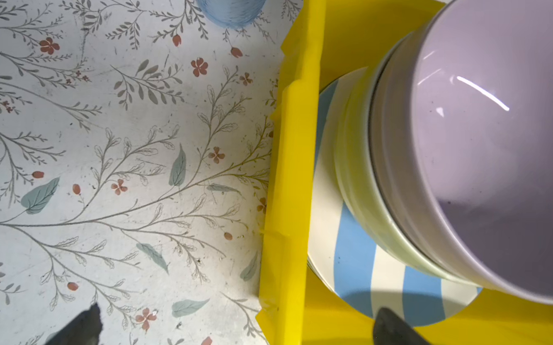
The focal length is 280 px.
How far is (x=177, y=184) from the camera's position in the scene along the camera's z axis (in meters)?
0.235

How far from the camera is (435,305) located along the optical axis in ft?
0.813

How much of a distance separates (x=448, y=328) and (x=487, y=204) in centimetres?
12.2

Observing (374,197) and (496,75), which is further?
(496,75)

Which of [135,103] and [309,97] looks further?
[135,103]

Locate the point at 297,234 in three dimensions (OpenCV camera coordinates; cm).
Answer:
(1.0, 3.3, 16.4)

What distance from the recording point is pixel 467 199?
21.1cm

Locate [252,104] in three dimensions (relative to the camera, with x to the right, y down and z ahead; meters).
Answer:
(-0.025, -0.061, 0.266)

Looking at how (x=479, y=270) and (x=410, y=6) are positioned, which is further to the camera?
(x=410, y=6)

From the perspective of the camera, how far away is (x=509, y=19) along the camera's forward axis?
6.71 inches

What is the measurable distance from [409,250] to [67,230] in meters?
0.241

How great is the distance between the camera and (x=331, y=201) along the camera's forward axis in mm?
231

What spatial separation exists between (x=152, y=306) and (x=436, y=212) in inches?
8.24

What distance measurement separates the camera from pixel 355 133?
0.173 metres

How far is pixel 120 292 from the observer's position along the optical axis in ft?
0.694

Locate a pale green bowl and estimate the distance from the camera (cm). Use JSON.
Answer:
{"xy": [359, 183], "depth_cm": 16.9}

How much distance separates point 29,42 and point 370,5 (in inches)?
10.69

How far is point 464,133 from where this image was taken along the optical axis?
0.686ft
